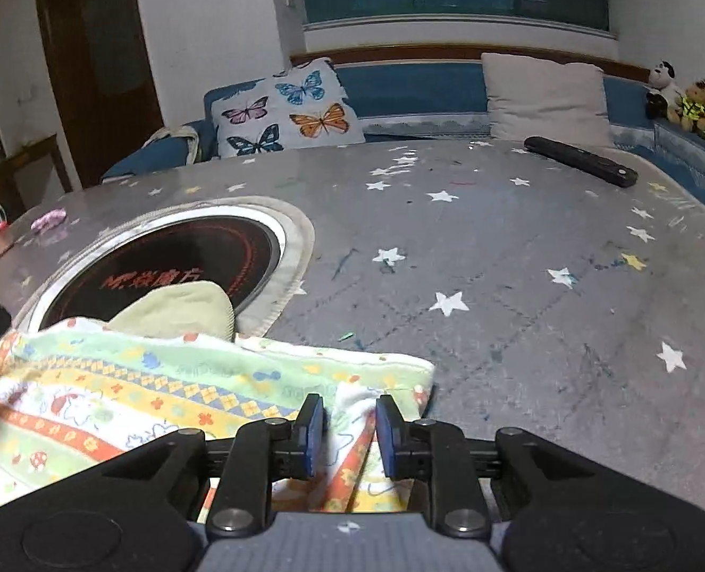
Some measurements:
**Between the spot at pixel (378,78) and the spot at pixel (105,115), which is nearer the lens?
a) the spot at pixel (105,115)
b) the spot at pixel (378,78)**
b

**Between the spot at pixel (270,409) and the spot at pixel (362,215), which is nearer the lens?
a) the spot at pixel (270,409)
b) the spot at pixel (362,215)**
a

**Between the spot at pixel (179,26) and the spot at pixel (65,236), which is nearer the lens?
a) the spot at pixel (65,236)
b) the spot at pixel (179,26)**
a

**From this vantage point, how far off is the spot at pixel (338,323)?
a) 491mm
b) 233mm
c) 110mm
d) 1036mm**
b

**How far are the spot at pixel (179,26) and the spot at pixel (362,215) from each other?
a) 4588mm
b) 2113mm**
b

